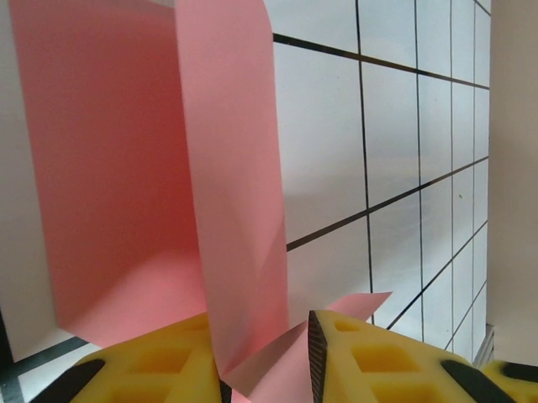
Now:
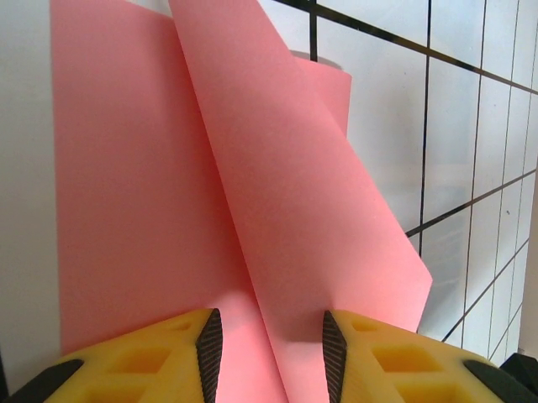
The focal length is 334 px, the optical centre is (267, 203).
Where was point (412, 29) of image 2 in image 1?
[339, 39]
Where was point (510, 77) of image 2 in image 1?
[450, 74]
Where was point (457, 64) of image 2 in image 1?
[392, 66]
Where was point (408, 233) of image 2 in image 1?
[354, 216]
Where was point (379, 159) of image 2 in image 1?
[319, 153]
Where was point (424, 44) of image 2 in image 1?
[356, 51]
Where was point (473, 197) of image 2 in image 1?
[421, 183]
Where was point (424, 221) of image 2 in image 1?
[371, 205]
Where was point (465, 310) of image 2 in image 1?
[422, 286]
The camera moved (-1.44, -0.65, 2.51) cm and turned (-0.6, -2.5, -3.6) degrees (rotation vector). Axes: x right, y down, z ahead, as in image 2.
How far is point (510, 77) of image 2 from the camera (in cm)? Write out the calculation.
Same point in image 1: (450, 74)
Lens distortion: small
Without the rotation = (450, 74) rotated by (0.6, 2.5, 3.6) degrees = (478, 79)
Parallax in x = 478 - 510 = -32 px
Pixels from centre = 478 - 267 = 211 px
Depth = (focal length * move right - pixels from centre * move ahead) / parallax = (334 * (-1.44) - 211 * 2.51) / (-32) = (-480.96 - 529.61) / (-32) = -1010.57 / (-32) = 31.6 cm
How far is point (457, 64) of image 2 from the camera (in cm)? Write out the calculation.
Same point in image 1: (392, 66)
Lens distortion: small
Without the rotation = (392, 66) rotated by (0.6, 2.5, 3.6) degrees = (418, 68)
Parallax in x = 418 - 457 = -39 px
Pixels from centre = 418 - 267 = 151 px
Depth = (focal length * move right - pixels from centre * move ahead) / parallax = (334 * (-1.44) - 151 * 2.51) / (-39) = (-480.96 - 379.01) / (-39) = -859.97 / (-39) = 22.1 cm
